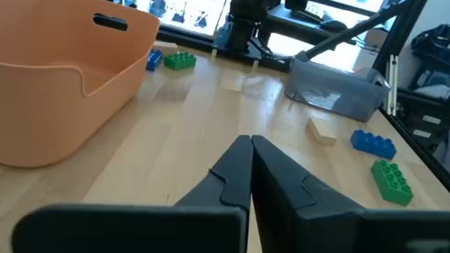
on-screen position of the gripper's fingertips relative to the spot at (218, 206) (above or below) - above
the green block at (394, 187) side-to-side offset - right by 21.1 centimeters
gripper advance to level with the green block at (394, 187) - 22.1 centimeters
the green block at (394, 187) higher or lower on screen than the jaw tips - lower
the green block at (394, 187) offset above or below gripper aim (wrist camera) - down by 18.4 centimeters
